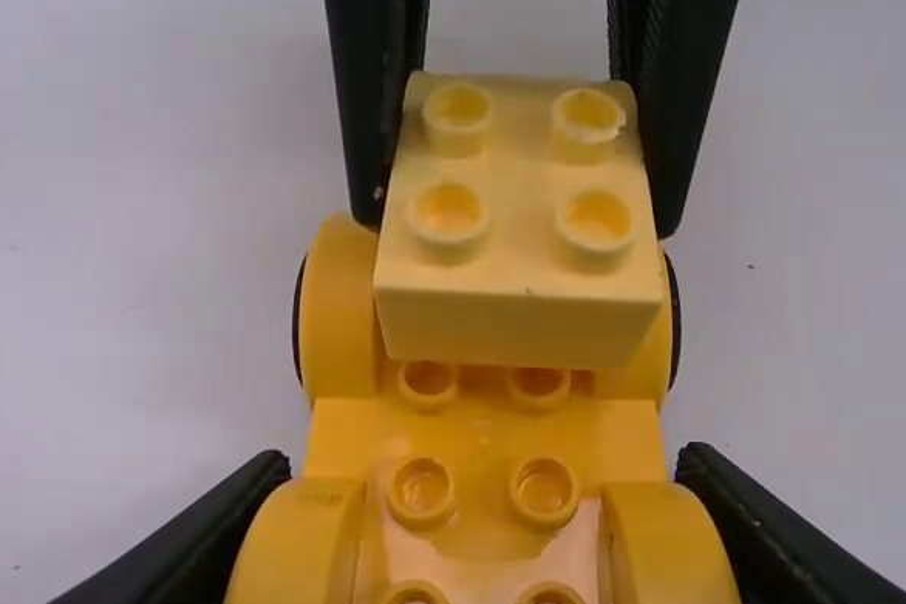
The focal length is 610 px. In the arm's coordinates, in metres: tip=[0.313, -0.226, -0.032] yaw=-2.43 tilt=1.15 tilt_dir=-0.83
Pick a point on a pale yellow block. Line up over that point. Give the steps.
Pale yellow block: pixel (521, 309)
Going straight down, the gripper lands at: (483, 481)
Offset right in the image ~ 0.007 m
Offset up in the image ~ 0.006 m
Image right, in the arm's axes = (cos(yaw), sin(yaw)) = (cos(-2.43), sin(-2.43)) = (-0.757, -0.653)
Image up, in the arm's axes = (-sin(yaw), cos(yaw)) = (0.653, -0.757)
Move = offset right * image right + offset up * image up = 0.007 * (-0.757, -0.653) + 0.006 * (0.653, -0.757) = (-0.001, -0.009) m
Goal = tip + move = (0.313, -0.226) + (-0.001, -0.009) = (0.312, -0.235) m
Distance to move = sqrt((-0.001)**2 + (-0.009)**2) = 0.009 m
Lined up before moving (within 0.02 m)? 0.009 < 0.02, so yes
